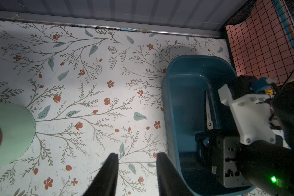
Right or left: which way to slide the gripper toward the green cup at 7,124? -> left
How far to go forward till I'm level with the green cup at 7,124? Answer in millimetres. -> 75
